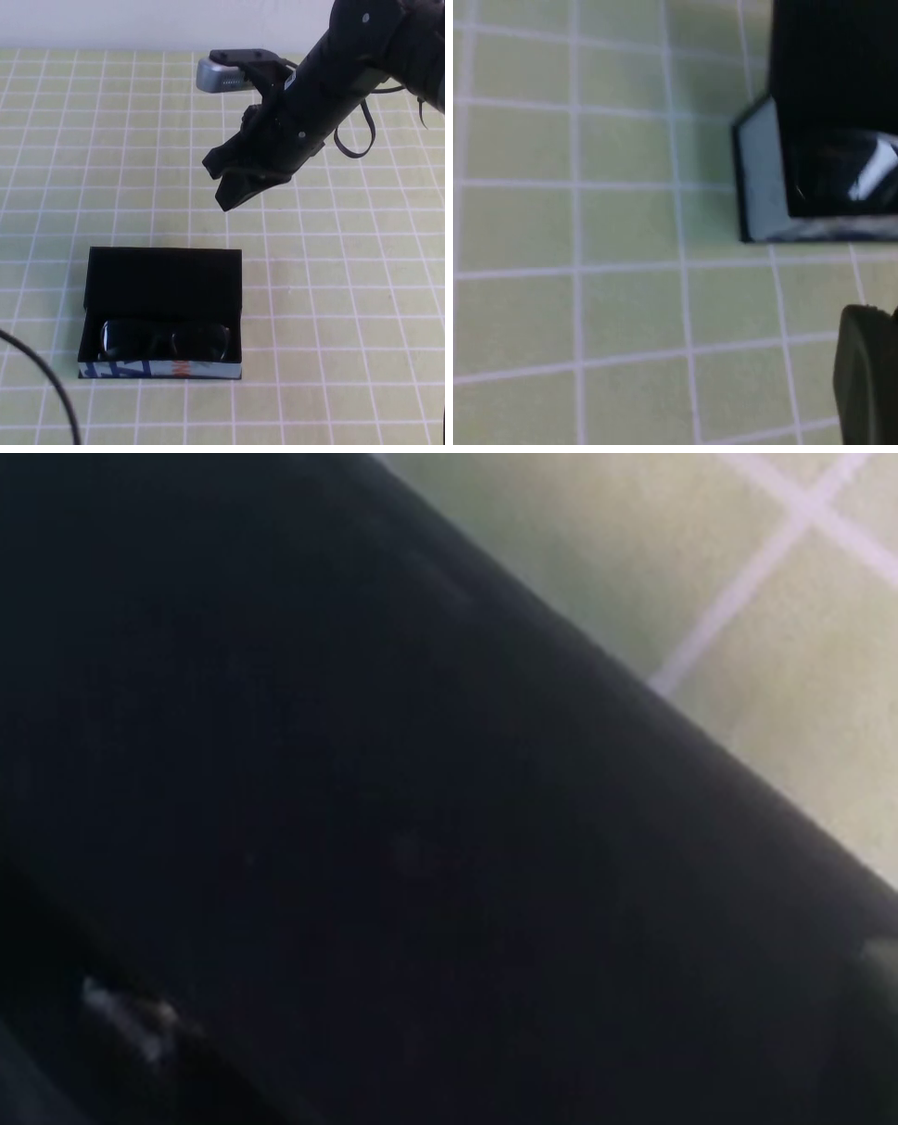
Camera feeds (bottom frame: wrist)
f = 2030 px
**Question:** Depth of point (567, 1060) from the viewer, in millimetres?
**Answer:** 221 mm

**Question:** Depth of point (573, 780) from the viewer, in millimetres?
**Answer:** 213 mm

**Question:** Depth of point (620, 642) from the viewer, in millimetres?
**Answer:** 263 mm

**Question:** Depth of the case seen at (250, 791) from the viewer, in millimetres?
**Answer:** 228 mm

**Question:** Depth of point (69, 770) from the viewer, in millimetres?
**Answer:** 239 mm

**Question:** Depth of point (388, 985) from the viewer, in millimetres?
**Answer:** 227 mm

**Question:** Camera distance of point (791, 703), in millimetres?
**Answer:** 261 mm

